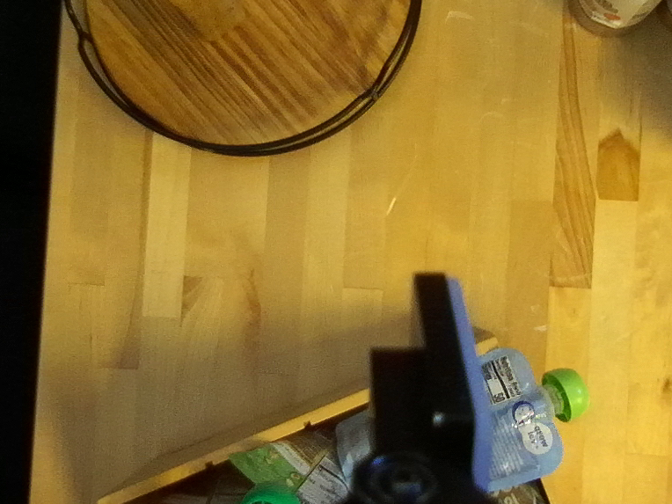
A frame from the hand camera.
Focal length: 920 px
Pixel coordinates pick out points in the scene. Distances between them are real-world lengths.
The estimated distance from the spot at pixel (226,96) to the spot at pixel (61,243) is 162mm.
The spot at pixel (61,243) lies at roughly 663mm from the camera.
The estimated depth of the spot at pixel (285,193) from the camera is 648mm.
